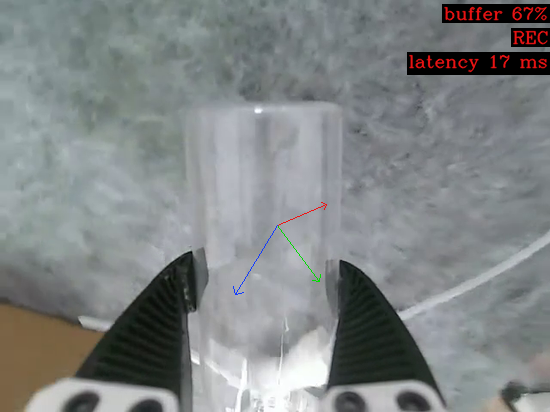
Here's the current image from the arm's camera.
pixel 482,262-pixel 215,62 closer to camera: Pixel 215,62.
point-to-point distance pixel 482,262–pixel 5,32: 203 mm.
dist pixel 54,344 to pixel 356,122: 155 mm.
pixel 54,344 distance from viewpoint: 165 mm.
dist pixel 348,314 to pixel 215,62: 95 mm.
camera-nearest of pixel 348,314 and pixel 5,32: Pixel 348,314.
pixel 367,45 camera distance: 132 mm.
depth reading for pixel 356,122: 142 mm.
